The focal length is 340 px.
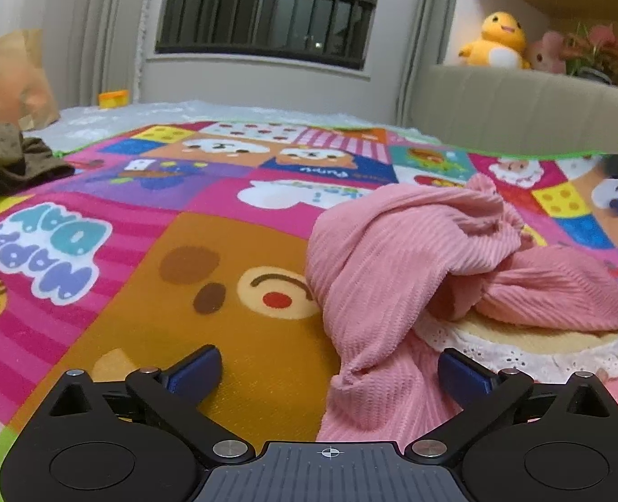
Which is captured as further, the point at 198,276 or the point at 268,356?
the point at 198,276

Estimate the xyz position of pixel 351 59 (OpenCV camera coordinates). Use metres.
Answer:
(0.261, -1.263, 1.958)

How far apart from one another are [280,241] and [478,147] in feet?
2.980

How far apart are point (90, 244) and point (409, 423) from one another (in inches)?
8.97

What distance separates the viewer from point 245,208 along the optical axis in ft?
0.847

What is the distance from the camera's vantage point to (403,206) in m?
0.167

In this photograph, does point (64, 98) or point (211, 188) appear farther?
point (64, 98)

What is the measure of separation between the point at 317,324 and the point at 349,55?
7.448ft

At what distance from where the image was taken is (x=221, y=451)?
5.8 centimetres

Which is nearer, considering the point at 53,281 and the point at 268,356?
the point at 268,356

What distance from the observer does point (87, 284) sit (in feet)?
0.547

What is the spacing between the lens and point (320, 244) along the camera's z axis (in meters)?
0.166

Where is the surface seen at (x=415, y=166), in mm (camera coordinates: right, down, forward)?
(200, -161, 603)

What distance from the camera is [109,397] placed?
7.7 centimetres

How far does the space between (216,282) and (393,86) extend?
220.0 cm

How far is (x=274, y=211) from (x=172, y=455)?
0.720 ft

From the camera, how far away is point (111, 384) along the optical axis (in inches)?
3.22

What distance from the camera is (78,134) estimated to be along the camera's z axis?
22.98 inches

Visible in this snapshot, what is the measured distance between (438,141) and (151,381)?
47.48 inches

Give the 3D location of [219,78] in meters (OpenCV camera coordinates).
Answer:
(-0.573, -1.085, 1.872)

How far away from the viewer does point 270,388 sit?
12.3cm

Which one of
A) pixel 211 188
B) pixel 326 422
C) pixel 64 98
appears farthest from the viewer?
pixel 64 98

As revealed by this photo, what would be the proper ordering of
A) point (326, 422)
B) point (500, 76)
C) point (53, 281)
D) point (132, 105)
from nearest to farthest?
point (326, 422) → point (53, 281) → point (500, 76) → point (132, 105)
